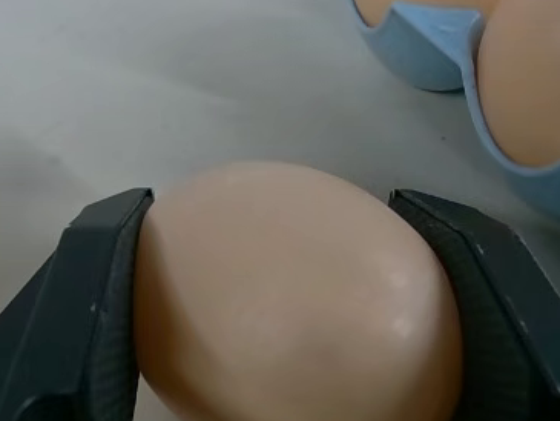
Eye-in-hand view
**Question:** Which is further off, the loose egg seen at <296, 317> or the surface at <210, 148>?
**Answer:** surface at <210, 148>

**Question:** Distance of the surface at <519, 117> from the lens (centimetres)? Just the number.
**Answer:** 10.7

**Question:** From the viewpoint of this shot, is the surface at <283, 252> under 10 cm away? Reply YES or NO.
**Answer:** YES

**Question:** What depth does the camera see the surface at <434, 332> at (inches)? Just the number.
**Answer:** 2.9

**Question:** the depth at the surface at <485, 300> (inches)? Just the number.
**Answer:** 2.8

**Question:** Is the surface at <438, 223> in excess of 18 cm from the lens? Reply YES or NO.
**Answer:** NO

